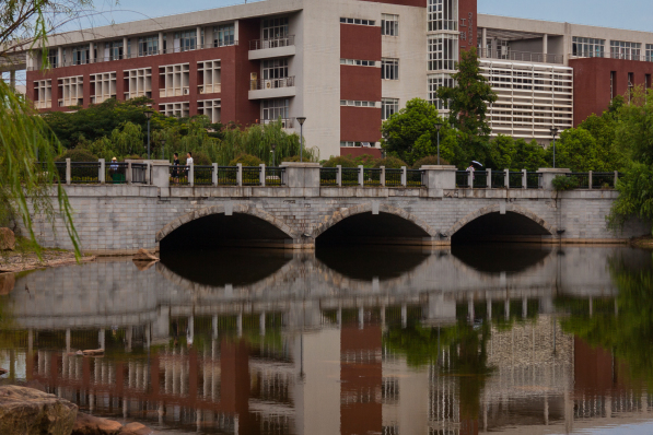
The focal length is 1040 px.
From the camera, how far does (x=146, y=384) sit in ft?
53.8

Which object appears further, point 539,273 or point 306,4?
point 306,4

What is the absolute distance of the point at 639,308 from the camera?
26433 millimetres

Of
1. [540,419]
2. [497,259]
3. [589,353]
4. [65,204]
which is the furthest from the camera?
[497,259]

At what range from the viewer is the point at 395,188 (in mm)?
48613

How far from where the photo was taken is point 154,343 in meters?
20.4

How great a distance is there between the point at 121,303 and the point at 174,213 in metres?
15.6

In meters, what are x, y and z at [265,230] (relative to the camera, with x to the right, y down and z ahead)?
(-2.79, 0.57, 47.63)

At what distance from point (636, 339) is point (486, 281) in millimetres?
13284

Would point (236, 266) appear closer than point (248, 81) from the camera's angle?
Yes

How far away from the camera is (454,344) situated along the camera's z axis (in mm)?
20765

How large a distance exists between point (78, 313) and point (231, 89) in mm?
54057

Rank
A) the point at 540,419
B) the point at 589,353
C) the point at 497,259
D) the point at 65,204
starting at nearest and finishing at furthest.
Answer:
the point at 65,204
the point at 540,419
the point at 589,353
the point at 497,259

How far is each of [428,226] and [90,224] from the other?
57.0ft

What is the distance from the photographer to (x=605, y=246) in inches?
2105

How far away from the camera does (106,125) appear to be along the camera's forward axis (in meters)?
68.8

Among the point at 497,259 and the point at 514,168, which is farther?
the point at 514,168

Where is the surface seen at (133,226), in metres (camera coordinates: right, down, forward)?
(-7.52, 0.36, 40.91)

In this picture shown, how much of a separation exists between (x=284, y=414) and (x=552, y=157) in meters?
52.6

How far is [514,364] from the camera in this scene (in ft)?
60.4

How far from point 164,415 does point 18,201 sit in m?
6.45

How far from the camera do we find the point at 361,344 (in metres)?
20.9

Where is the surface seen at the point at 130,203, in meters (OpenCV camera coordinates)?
(-7.62, -0.54, 40.73)
